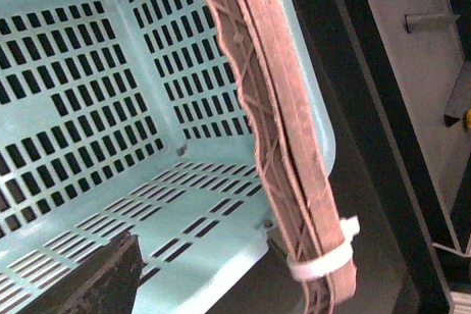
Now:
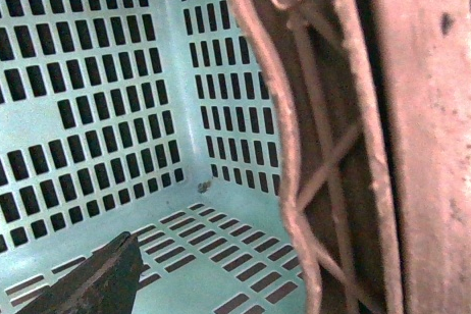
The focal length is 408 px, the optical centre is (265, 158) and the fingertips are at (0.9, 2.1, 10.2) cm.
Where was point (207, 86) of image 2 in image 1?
[165, 65]
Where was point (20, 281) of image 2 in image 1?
[54, 238]
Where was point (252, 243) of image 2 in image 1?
[227, 172]
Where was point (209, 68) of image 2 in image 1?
[163, 50]
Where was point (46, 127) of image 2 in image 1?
[46, 117]
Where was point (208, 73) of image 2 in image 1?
[164, 54]
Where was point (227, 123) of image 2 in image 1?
[188, 90]
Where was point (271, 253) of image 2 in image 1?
[243, 173]
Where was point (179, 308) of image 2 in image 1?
[182, 217]
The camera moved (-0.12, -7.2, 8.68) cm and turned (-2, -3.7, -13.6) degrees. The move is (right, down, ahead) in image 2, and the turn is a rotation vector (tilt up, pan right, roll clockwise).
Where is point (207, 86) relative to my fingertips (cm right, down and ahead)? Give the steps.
Match in image 1: (165, 65)
Lens distortion: small
Corrected for the turn = (165, 65) rotated by (2, 3.7, 13.6) degrees = (218, 33)
Shift in y = 33 - 86 = -53 px
Pixels from centre = 33 - 158 = -125 px
Depth = (focal length · move down - pixels from centre · move ahead) / shift = (408 · (-7.2) - (-125) · 8.68) / (-53) = (-2937.6 - (-1085)) / (-53) = -1852.6 / (-53) = 35.0 cm
Right of the camera = (x - centre x) · depth / focal length = (207 - 265) · 35.0 / 408 = -5.0 cm
Down from the camera = (y - centre y) · depth / focal length = (86 - 158) · 35.0 / 408 = -6.2 cm
From the fingertips = (right, down, depth) - fingertips = (-5.0, -6.2, 35.0) - (0.9, 2.1, 10.2) = (-5.9, -8.3, 24.8) cm
Between the fingers? no
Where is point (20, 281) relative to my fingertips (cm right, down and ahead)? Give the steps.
Match in image 1: (54, 238)
Lens distortion: small
Corrected for the turn = (54, 238) rotated by (2, 3.7, 13.6) degrees = (76, 174)
Shift in y = 174 - 281 = -107 px
Pixels from centre = 174 - 158 = 16 px
Depth = (focal length · move down - pixels from centre · move ahead) / shift = (408 · (-7.2) - 16 · 8.68) / (-107) = (-2937.6 - 138.88) / (-107) = -3076.48 / (-107) = 28.8 cm
Right of the camera ≈ -17.5 cm
Down from the camera ≈ 8.8 cm
From the fingertips = (right, down, depth) - fingertips = (-17.5, 8.8, 28.8) - (0.9, 2.1, 10.2) = (-18.4, 6.7, 18.6) cm
Between the fingers? no
